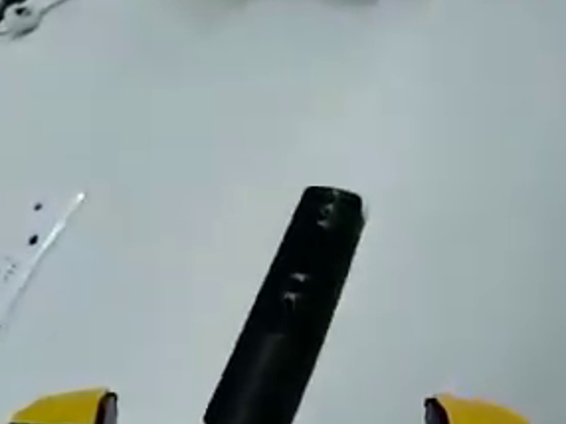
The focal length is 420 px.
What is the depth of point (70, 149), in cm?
35.3
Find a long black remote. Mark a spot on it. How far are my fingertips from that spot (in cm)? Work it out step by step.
Where the fingertips would meet: at (268, 347), depth ≈ 12.4 cm
Long black remote: at (252, 407), depth ≈ 18.4 cm
Ahead = object depth − fingertip depth = 18.4 − 12.4 = 6.0 cm
Right of the fingertips ≈ -0.9 cm
Down from the fingertips ≈ 5.7 cm
Total distance = √(ahead² + right² + down²) = √(6.0² + (-0.9)² + 5.7²) = 8.3 cm
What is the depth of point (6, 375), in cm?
22.6
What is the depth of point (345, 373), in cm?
19.8
